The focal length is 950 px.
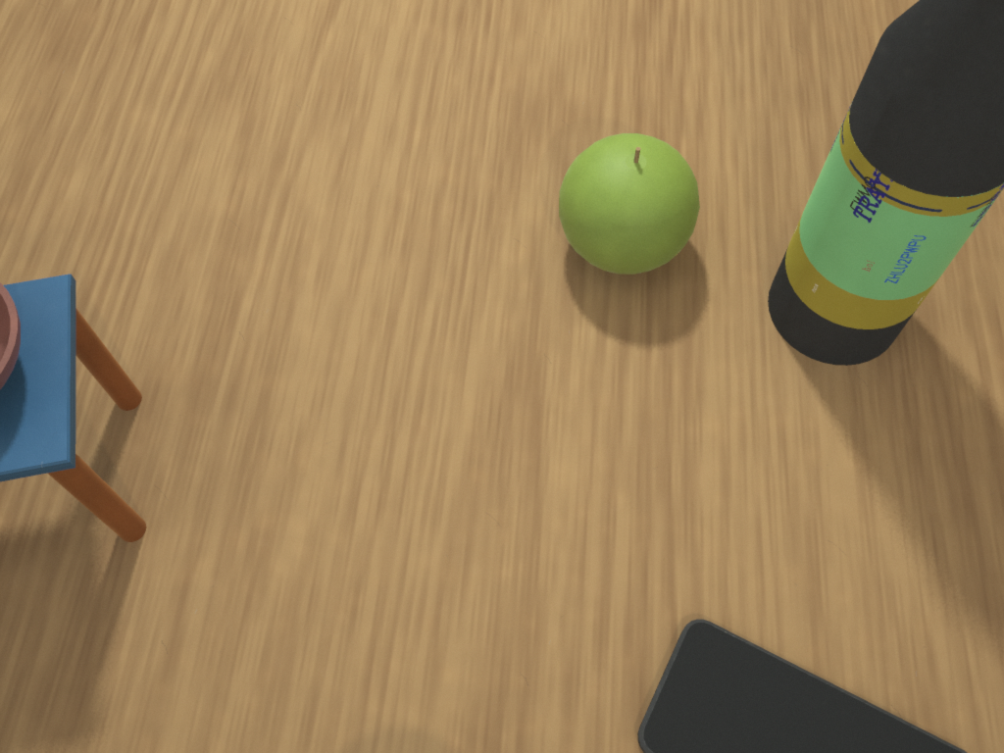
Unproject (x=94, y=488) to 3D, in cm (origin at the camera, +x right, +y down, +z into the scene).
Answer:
(-18.6, 5.1, 43.4)

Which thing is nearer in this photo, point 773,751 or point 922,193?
point 922,193

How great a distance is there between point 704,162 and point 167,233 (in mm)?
339

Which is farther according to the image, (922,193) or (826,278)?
(826,278)

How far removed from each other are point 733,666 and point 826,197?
22.8cm

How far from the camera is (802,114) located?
62.4 centimetres

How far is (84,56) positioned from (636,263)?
41.4cm

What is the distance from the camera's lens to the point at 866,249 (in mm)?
448

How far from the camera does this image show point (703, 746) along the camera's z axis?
43.5 centimetres

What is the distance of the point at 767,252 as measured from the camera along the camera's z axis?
1.880ft

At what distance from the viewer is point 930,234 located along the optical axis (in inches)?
16.83

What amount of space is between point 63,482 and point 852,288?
1.258 ft

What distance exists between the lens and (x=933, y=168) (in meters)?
0.392

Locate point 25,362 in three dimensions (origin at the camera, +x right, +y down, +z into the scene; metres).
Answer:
(-0.210, -0.006, 0.417)

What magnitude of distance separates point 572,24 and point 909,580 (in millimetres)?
426

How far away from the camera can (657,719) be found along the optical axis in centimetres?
44.1

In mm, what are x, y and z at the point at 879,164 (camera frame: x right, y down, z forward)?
(162, -91, 408)

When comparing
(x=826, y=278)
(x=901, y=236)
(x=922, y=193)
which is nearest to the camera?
(x=922, y=193)

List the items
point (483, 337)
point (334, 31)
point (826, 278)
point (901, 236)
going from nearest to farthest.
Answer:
1. point (901, 236)
2. point (826, 278)
3. point (483, 337)
4. point (334, 31)

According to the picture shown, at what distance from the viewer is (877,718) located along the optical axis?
440 millimetres

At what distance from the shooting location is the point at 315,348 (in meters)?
0.544

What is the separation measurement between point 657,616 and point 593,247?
0.200 metres
